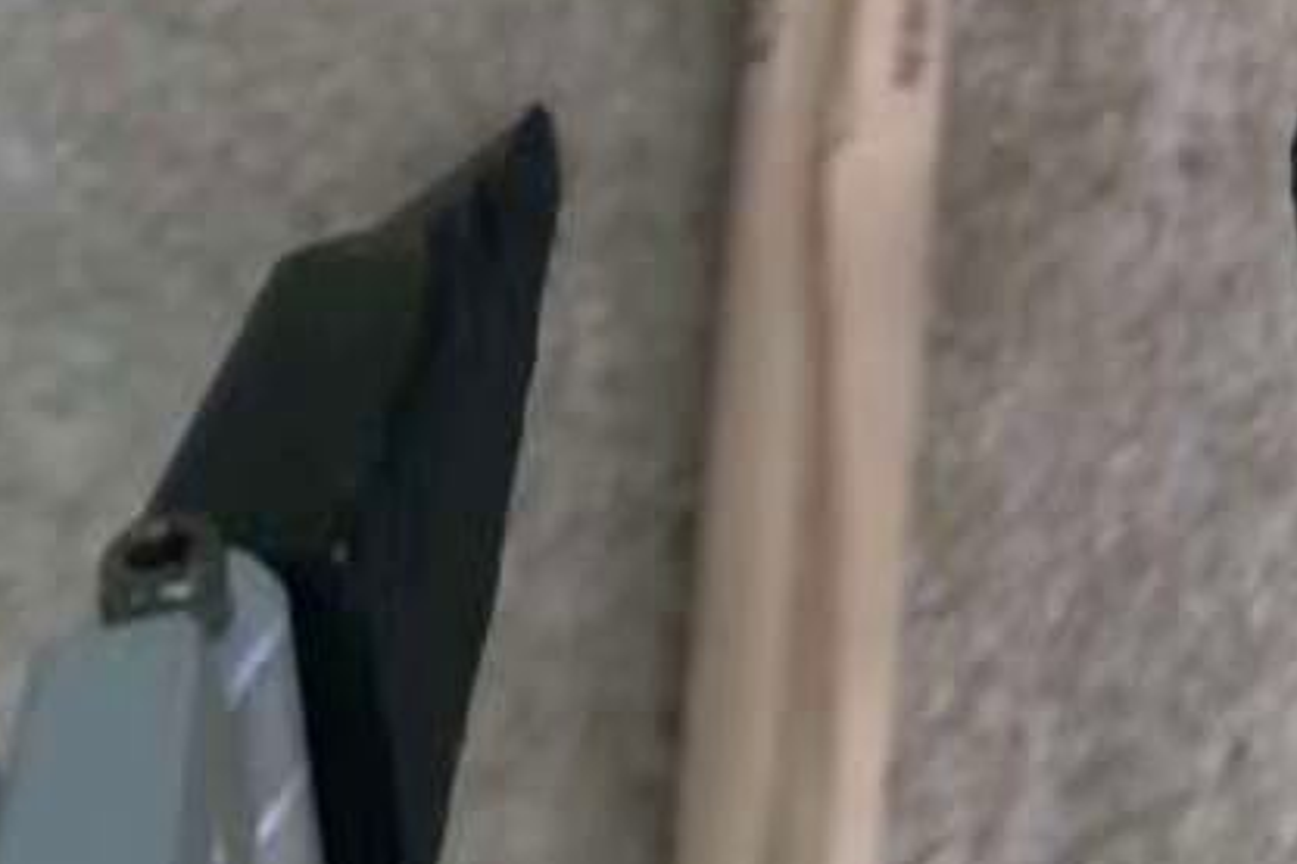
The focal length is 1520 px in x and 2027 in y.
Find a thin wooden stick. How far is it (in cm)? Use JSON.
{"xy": [840, 300], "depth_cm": 11.9}
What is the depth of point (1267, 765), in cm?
12.9
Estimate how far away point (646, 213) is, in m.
0.13
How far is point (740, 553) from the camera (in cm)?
11.7
